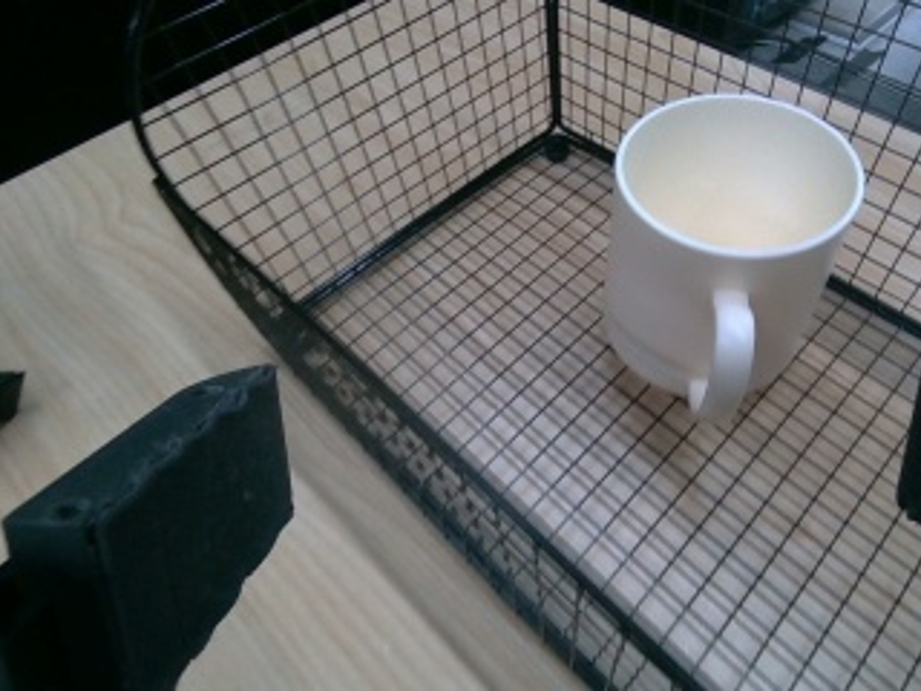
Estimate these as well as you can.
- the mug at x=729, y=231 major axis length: 114 mm.
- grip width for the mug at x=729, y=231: 73 mm.
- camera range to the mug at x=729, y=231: 265 mm.
